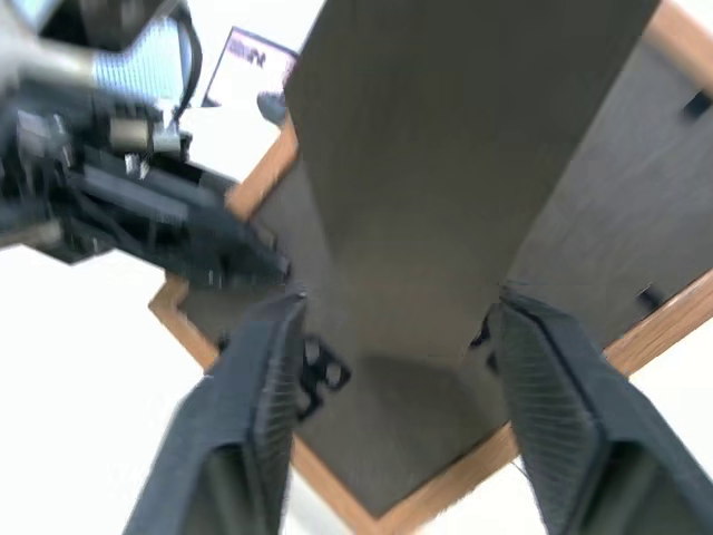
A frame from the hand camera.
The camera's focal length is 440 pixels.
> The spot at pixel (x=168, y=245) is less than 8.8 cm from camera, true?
no
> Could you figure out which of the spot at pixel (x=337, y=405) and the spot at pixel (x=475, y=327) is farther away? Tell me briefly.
The spot at pixel (x=337, y=405), I'd say.
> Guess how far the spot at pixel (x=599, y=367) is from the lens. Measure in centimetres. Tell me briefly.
Close to 6.8 cm.
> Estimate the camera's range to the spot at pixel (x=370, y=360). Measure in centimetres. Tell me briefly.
13.7 cm or so.
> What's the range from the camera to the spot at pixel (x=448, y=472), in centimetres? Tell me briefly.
I'd estimate 13.7 cm.
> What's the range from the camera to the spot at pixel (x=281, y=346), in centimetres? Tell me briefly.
7.4 cm.
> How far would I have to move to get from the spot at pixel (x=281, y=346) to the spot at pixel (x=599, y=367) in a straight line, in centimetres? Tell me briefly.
5.1 cm or so.
